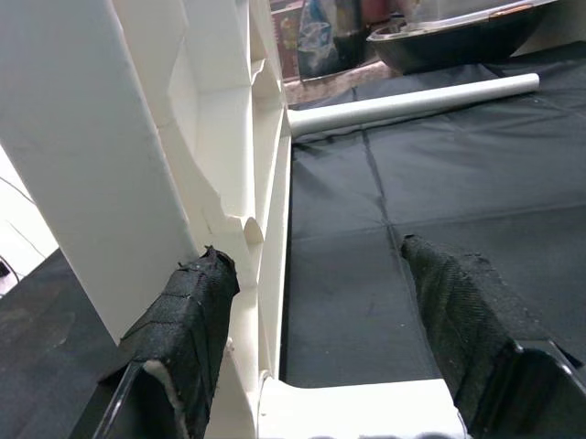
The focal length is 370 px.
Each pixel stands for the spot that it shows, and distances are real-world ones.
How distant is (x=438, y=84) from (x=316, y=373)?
2.200 feet

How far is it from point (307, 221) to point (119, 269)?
27.0 cm

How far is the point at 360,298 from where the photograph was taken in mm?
260

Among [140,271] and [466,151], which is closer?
[140,271]

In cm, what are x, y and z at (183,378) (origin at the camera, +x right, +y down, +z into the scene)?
(-2.1, 2.9, 6.8)

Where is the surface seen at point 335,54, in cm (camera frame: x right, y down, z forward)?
(10.4, -48.5, 108.5)

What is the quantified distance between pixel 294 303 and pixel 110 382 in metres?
0.213

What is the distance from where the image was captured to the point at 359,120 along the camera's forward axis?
0.582 m

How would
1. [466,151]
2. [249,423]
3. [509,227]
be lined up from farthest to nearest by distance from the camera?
[466,151] > [509,227] > [249,423]

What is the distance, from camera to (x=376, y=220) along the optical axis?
35.1 centimetres

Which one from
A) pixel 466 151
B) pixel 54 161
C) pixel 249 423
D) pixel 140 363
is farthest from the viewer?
pixel 466 151

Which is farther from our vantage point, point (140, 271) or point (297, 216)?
point (297, 216)

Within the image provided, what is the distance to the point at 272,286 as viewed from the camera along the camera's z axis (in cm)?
26.8

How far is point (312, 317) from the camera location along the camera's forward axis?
252 millimetres

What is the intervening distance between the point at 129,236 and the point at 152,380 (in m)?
0.054

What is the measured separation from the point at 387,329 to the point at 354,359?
0.030 metres

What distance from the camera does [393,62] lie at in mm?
850

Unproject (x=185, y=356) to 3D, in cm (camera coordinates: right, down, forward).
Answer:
(-2.1, 2.5, 6.8)

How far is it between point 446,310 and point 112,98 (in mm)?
92

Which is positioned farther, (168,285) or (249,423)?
(249,423)

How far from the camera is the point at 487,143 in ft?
1.490

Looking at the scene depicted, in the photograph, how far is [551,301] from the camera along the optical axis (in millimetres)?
223

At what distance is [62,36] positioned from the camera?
8.3 cm
